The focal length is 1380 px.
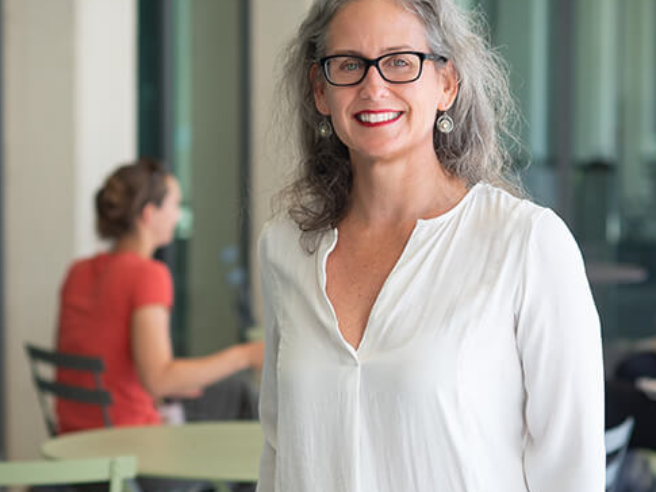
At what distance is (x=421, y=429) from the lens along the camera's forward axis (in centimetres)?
178

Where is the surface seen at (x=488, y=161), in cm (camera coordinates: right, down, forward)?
(24, -12, 203)

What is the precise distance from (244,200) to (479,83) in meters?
0.60

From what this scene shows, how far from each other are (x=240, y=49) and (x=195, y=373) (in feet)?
17.6

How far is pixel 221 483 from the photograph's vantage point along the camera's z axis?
146 inches

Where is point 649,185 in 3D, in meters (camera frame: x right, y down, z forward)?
(2.50, -0.47, 10.81)

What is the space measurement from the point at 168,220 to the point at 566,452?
301 centimetres

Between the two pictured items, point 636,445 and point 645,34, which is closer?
point 636,445

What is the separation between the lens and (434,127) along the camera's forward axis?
203 cm

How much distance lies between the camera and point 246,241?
9219 mm

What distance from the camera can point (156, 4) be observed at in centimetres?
794

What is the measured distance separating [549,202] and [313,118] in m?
8.30

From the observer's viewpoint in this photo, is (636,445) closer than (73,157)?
Yes

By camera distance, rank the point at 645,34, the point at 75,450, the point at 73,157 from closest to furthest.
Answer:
the point at 75,450 < the point at 73,157 < the point at 645,34

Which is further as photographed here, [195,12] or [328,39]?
[195,12]

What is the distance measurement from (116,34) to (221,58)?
8.63 ft

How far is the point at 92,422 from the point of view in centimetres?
444

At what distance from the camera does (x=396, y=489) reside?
1.81 metres

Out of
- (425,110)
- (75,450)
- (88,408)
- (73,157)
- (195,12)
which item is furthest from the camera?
(195,12)

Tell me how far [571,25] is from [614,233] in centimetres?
164

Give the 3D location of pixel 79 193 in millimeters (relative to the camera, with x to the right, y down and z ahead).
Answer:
(-1080, -226, 5981)

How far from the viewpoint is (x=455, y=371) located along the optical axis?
177 centimetres

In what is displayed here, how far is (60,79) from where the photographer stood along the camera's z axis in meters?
6.01
